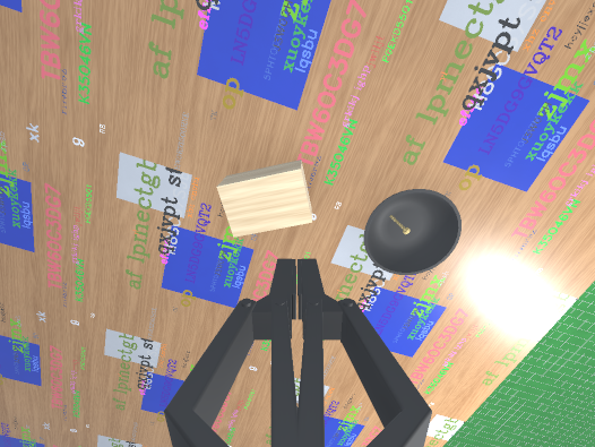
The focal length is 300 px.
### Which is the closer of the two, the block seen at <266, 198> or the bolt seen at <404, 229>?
Should be the block.

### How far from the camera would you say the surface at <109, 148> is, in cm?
It's about 28.8 cm away.

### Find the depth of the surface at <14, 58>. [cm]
It's 25.9 cm away.

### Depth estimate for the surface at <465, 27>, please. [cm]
Its depth is about 24.4 cm.

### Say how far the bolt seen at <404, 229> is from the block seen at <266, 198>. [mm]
It comes to 144 mm.

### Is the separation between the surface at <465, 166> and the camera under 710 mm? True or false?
true

